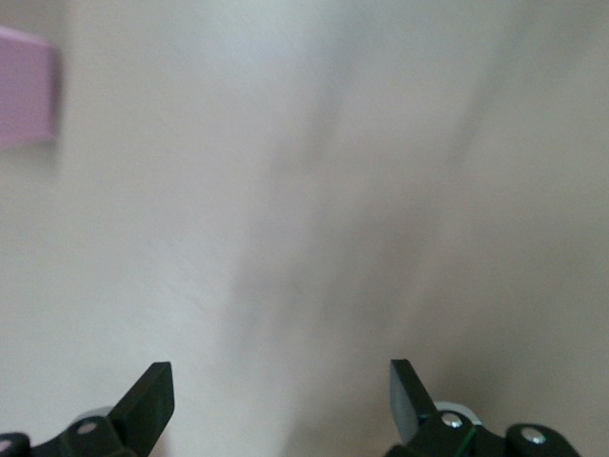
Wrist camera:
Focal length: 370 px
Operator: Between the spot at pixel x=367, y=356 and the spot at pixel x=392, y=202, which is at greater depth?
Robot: Comparing the spot at pixel x=392, y=202 and the spot at pixel x=367, y=356, the more distant object is the spot at pixel x=367, y=356.
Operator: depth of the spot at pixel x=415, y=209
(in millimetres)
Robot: Seen from the camera, the spot at pixel x=415, y=209 lies at a depth of 264 millimetres.
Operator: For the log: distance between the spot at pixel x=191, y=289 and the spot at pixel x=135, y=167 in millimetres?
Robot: As the crow flies, the spot at pixel x=191, y=289 to the spot at pixel x=135, y=167 is 102 millimetres.
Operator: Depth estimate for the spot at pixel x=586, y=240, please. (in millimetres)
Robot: The distance between the lens and the spot at pixel x=586, y=240 is 268 millimetres.
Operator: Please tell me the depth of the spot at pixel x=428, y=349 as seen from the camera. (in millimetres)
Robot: The distance from the camera to the spot at pixel x=428, y=349 comes out to 304 millimetres.
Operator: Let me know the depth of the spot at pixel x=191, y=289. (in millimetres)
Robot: The distance between the lens and the spot at pixel x=191, y=289 is 291 millimetres.
